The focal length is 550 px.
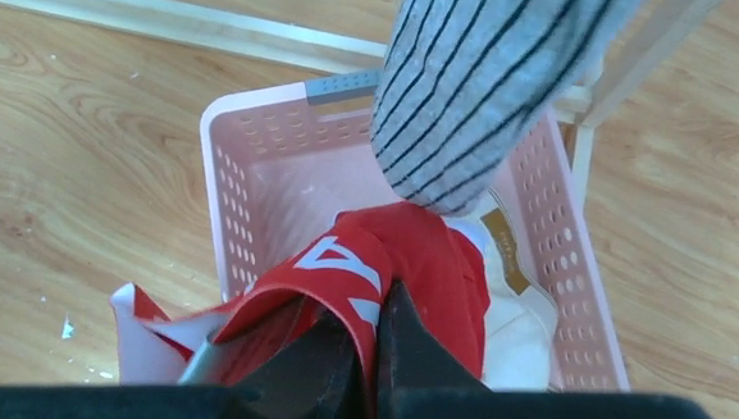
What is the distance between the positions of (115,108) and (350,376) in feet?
1.308

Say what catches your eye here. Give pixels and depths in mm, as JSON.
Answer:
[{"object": "red underwear", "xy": [400, 269], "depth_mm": 143}]

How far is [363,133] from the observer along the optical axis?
394 mm

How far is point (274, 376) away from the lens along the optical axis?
0.083m

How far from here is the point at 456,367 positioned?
85 millimetres

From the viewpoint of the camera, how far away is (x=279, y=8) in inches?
17.35

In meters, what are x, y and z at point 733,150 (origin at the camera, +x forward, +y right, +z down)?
(0.410, 0.282, -0.046)

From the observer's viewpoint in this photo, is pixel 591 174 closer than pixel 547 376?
No

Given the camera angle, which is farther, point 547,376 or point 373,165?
point 373,165

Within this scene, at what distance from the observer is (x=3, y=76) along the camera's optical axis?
0.428 metres

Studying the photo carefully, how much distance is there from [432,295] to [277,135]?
24.6 cm

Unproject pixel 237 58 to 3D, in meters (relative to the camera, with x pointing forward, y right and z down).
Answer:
(0.430, -0.100, -0.116)

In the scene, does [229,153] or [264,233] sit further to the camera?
[264,233]

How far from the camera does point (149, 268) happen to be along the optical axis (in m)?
0.393

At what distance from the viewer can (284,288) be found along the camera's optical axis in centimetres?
11.0

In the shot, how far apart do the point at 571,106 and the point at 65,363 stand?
0.389m

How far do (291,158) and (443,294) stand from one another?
0.272 m

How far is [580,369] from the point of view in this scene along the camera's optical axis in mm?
336
